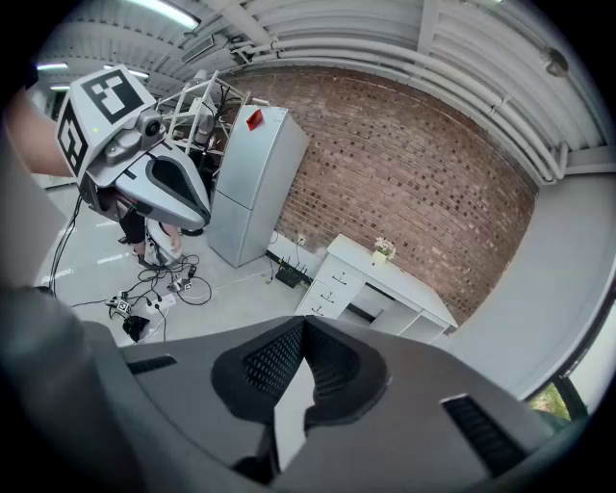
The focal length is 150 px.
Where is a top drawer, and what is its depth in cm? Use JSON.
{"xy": [334, 274], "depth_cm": 106.4}
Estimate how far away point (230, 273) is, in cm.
139.8
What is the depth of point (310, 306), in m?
1.218
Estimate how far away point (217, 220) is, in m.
1.401
